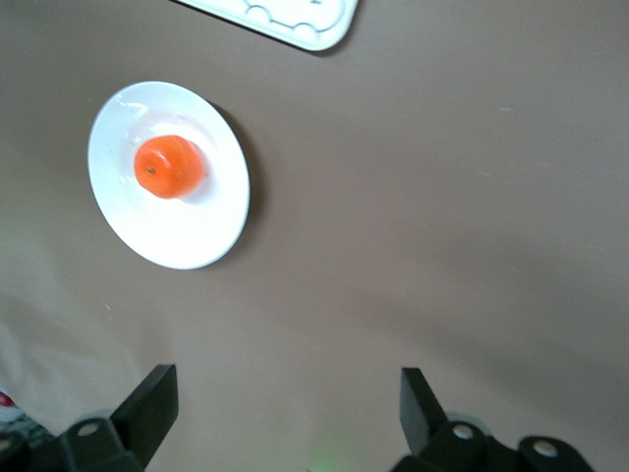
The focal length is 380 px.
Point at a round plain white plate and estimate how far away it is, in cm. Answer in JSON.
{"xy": [189, 231], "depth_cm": 49.8}
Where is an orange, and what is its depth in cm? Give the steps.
Location: (169, 162)
Edge pixels: (136, 174), (201, 158)
Size in pixels = sqrt((201 - 136)**2 + (174 - 158)**2) = 67 px
Actual size ~ 7.5 cm
Distance from the camera = focal length * actual size / size in pixels = 380 * 7.5 / 67 = 42.5 cm
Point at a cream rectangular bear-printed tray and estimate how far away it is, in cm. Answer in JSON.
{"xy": [313, 25], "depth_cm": 38.7}
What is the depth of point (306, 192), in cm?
44.7
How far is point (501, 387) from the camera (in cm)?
44.7
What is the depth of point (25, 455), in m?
0.10
